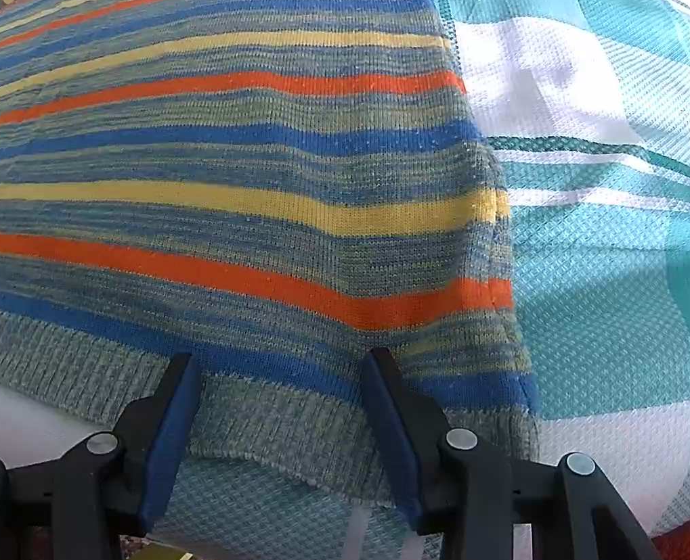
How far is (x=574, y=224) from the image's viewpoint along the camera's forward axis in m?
0.117

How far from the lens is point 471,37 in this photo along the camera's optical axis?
6.10 inches

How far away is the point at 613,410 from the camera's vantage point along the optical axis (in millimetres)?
93

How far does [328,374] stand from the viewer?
0.115 meters

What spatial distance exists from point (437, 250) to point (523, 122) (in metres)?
0.066

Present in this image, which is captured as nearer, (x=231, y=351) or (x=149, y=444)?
(x=149, y=444)

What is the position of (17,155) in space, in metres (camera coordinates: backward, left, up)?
(-0.145, 0.152, 0.058)

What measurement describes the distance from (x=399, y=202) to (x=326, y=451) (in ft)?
0.254

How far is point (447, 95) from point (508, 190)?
0.043m

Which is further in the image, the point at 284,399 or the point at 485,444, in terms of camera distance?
the point at 284,399

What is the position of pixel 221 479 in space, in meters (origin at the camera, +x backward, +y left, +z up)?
(-0.101, 0.032, -0.055)

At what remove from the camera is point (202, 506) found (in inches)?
3.89

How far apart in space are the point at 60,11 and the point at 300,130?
22.3cm

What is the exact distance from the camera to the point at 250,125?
0.140 m

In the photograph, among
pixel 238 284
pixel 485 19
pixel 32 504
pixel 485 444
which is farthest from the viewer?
pixel 485 19

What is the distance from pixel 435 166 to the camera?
13.2 centimetres

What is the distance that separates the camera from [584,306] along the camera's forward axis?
0.352ft

